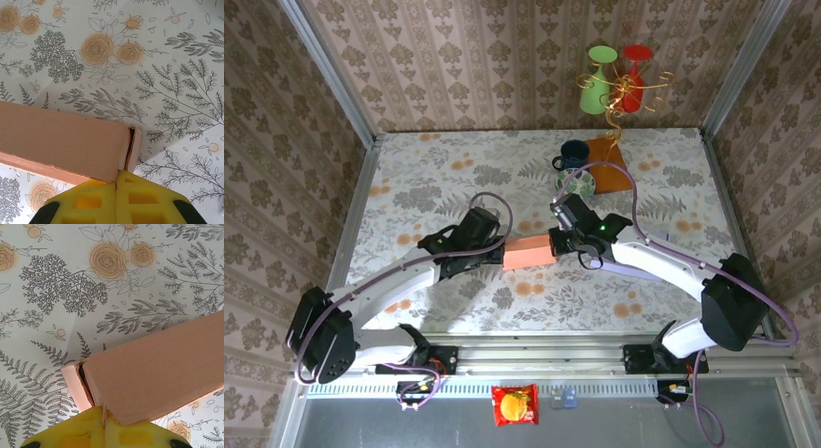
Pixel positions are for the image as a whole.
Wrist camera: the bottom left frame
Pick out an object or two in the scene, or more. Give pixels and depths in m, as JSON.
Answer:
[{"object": "box", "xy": [179, 368], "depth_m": 0.097}]

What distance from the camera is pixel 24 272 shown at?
0.632ft

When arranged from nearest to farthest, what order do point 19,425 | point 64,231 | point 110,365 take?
point 110,365 < point 19,425 < point 64,231

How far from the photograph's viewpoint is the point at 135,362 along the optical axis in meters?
0.096

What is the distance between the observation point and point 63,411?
0.614 feet

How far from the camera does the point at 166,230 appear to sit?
0.249m

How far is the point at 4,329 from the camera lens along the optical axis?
0.181m

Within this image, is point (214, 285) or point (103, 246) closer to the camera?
point (103, 246)

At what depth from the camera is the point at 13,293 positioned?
0.187 meters

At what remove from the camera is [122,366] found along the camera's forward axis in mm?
94

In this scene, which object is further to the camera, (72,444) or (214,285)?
(214,285)

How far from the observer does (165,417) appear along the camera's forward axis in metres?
0.218

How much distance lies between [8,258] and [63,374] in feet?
0.393

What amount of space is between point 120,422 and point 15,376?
0.137 metres

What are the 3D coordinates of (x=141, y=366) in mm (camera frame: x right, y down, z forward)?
(13, 14, 95)

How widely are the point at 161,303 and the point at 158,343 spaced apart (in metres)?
0.139

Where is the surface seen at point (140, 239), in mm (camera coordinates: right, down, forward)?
(31, -109, 236)

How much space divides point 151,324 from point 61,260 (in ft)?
0.373
